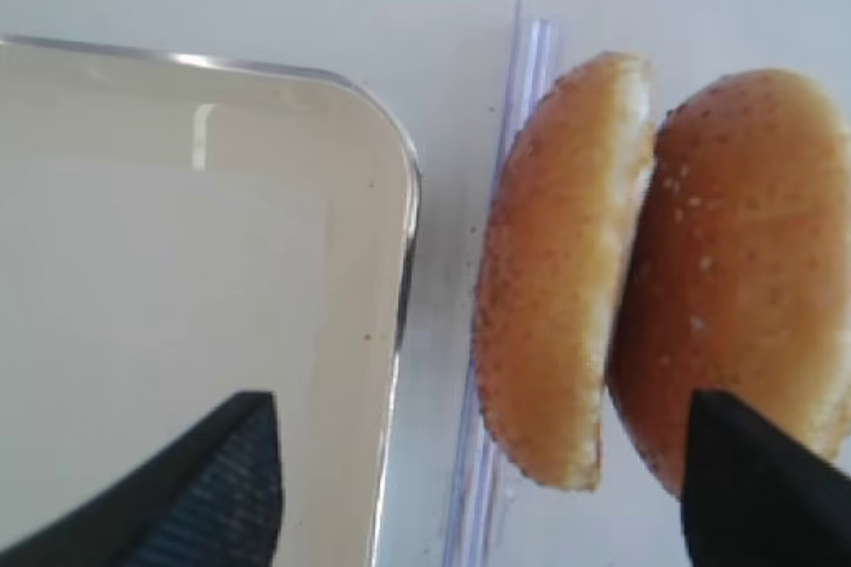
Operator: How much does the bun near (x=575, y=172) measure along its longest side? Answer in inches.
Robot: 3
Operator: What's the depth of the bun near (x=575, y=172) in this frame? Answer in inches.
Robot: 5
